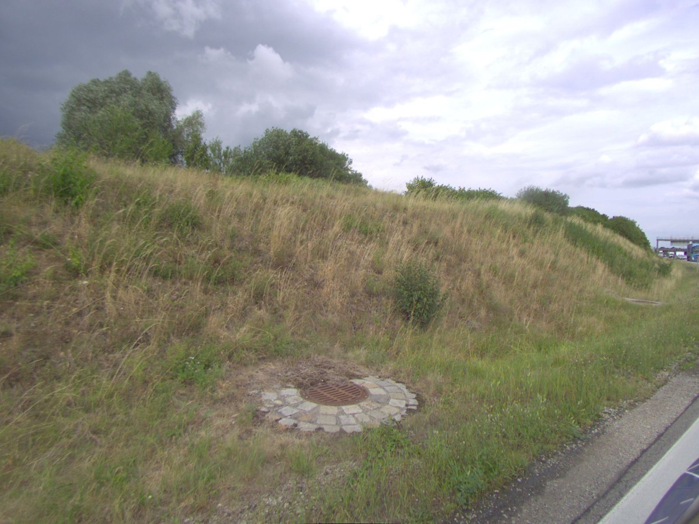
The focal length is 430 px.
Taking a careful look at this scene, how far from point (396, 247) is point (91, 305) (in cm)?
698

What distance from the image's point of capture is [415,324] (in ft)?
26.4

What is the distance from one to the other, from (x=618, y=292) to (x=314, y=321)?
42.0 ft

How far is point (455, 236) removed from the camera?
12874mm

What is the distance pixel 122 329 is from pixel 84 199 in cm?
275

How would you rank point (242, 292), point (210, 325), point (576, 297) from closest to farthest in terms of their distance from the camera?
1. point (210, 325)
2. point (242, 292)
3. point (576, 297)

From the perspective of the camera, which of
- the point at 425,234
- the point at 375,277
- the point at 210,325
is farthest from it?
the point at 425,234

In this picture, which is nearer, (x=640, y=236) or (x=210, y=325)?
(x=210, y=325)

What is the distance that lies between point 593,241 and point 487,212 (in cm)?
947

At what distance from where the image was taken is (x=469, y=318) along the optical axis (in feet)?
30.4

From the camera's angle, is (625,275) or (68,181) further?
(625,275)

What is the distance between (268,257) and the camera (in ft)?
25.7

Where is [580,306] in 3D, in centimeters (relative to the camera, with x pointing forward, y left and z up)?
(1298, -692, -128)

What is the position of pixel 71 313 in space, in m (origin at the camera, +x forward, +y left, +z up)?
(5.11, 3.26, -0.59)

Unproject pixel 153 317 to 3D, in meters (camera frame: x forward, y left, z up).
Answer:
(5.44, 2.45, -0.66)

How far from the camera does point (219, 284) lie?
22.2 ft

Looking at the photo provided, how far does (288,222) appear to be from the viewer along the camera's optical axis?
9142 mm

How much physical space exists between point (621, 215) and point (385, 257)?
225 ft

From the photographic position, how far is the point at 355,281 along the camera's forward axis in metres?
8.49

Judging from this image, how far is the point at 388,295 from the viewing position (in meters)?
8.62

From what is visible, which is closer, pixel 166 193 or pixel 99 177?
pixel 99 177

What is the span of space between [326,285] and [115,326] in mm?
3631

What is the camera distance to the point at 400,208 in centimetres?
1302
